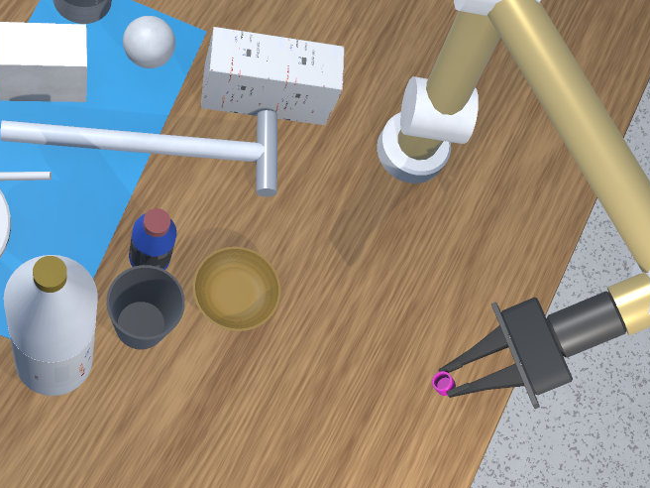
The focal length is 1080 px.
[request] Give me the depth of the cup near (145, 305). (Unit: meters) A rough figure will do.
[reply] Approx. 1.3 metres
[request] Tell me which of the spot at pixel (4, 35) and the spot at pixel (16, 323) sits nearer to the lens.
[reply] The spot at pixel (16, 323)
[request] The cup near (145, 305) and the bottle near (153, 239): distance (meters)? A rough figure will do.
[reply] Approx. 0.1 metres
